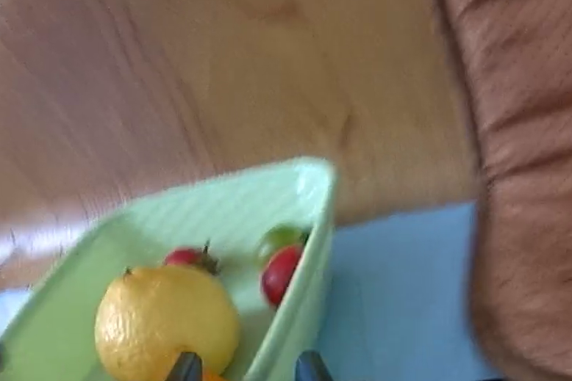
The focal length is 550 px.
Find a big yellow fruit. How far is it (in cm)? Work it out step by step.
Position in the image: (161, 313)
Edges: (95, 332), (238, 317)
Apparent span = √((238 − 95)² + (332 − 317)²) = 144 px
Real span ≈ 6.3 cm
Depth = focal length × real span ÷ apparent span = 550 × 6.3 ÷ 144 = 24.1 cm
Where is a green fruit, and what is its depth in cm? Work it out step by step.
Position in the image: (279, 236)
Edges: (257, 254), (300, 228)
Apparent span = √((300 − 257)² + (254 − 228)²) = 50 px
Real span ≈ 2.5 cm
Depth = focal length × real span ÷ apparent span = 550 × 2.5 ÷ 50 = 27.5 cm
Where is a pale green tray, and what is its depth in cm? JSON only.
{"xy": [46, 346], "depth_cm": 28.5}
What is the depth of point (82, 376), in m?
0.292
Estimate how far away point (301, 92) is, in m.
0.314
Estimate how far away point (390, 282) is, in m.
0.248
